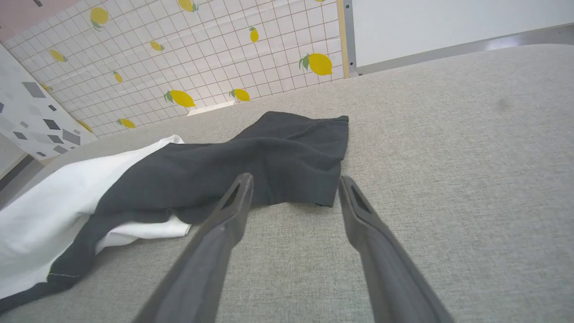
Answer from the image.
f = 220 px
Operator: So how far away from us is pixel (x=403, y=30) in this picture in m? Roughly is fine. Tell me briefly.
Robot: 0.88 meters from the camera.
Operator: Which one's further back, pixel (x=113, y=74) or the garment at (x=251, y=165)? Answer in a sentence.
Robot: Pixel (x=113, y=74) is the farther one.
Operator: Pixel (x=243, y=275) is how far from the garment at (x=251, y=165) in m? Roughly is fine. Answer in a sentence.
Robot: I get 0.09 meters.
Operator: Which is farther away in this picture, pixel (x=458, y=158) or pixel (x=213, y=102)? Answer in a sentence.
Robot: I'd go with pixel (x=213, y=102).
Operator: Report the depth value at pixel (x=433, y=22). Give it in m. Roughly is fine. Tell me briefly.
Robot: About 0.85 meters from the camera.
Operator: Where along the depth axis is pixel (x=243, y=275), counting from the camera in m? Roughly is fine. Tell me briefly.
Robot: About 0.16 meters from the camera.
